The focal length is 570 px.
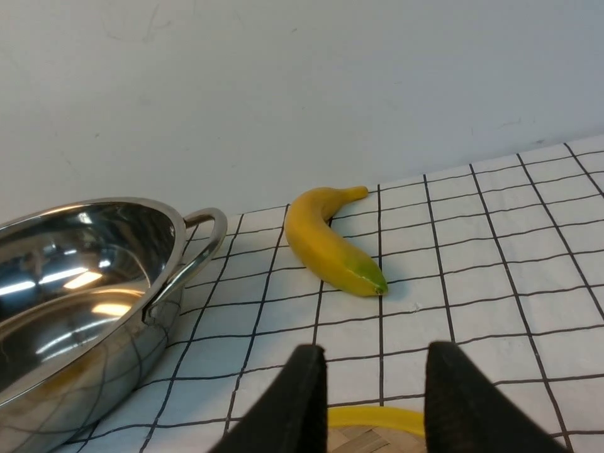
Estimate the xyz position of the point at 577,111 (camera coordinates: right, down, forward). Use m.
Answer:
(0.269, -0.113, 0.541)

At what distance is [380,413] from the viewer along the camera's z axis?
315 mm

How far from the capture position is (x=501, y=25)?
0.504 meters

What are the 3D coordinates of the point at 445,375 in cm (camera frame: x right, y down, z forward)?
(2.5, 2.6, 9.6)

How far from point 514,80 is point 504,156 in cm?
7.6

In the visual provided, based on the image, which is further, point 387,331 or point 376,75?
point 376,75

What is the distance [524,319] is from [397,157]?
256mm

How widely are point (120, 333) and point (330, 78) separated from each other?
30.5 cm

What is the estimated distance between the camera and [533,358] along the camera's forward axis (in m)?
0.334

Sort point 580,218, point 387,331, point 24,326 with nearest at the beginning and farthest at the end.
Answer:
1. point 387,331
2. point 580,218
3. point 24,326

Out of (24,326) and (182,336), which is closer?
(182,336)

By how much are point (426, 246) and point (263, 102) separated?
216mm

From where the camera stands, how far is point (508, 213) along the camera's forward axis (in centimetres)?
47.5

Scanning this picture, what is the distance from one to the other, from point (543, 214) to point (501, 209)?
37mm

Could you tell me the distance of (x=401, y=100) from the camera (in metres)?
0.546

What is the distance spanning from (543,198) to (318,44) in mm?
244

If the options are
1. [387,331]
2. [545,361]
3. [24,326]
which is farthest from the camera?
[24,326]

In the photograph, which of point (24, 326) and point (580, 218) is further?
point (24, 326)

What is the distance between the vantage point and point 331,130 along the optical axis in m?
0.567

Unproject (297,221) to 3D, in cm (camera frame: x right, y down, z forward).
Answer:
(-0.3, -0.4, 49.0)

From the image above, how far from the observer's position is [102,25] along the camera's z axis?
53.1 cm

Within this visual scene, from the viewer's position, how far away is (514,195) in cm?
49.9

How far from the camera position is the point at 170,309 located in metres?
0.420
